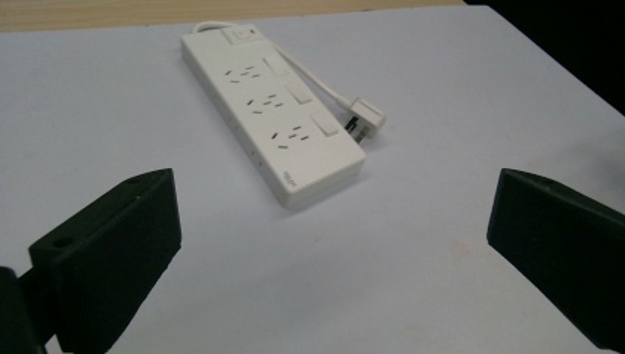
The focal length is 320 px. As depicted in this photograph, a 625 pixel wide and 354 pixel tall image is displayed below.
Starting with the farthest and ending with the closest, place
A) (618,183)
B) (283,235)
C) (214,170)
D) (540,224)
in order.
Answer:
(618,183) → (214,170) → (283,235) → (540,224)

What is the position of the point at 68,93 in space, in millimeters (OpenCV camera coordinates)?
(-221, -76, 287)

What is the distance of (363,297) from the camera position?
23.9 centimetres

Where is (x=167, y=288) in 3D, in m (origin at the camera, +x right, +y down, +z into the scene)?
(-0.098, 0.075, 0.214)

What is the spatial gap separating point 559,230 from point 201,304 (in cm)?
20.6

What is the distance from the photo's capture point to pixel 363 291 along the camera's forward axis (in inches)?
9.52

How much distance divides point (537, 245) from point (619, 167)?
1.536 feet

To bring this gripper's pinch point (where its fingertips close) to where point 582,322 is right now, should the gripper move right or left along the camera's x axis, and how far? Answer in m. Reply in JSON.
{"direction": "right", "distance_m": 0.049}

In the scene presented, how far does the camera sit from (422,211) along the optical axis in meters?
0.293

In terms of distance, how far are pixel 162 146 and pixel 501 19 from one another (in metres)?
0.621

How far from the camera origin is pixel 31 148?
0.820ft

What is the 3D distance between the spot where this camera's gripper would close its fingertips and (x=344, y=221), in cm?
16.4

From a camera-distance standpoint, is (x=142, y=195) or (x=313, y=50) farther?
(x=313, y=50)

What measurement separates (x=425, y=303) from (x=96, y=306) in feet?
0.778

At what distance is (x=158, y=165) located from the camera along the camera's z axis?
26.5cm

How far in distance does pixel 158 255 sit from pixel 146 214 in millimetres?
12

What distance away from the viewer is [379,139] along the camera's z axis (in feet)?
1.093

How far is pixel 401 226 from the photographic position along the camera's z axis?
280mm

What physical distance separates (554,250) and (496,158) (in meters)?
0.323

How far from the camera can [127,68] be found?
31.9cm

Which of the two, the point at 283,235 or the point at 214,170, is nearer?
the point at 283,235

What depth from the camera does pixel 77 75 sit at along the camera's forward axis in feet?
0.986

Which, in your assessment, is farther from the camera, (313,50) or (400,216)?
(313,50)

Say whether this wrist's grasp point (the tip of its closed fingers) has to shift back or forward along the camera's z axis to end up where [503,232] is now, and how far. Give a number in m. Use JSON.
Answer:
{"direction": "back", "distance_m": 0.023}

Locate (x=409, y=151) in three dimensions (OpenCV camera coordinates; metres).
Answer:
(0.100, -0.027, 0.333)

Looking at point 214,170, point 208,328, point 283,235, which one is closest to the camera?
point 208,328

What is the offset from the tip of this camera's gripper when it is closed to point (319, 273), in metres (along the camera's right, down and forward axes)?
(-0.005, 0.071, 0.131)
